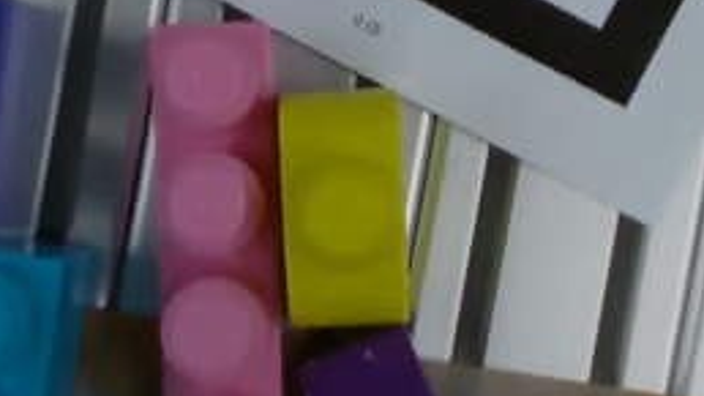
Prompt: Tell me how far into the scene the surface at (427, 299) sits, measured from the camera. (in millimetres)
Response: 348mm.

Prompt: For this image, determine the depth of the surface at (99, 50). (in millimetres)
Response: 345mm.

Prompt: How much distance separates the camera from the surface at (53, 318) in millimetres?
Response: 304mm.

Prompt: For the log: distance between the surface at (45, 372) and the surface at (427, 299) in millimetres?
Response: 107mm.

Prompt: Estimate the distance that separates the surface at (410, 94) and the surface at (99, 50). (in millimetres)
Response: 87mm.

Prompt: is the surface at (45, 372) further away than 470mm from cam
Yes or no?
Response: No.

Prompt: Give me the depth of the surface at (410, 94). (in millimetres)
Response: 344mm.

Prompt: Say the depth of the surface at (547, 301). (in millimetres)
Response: 348mm.

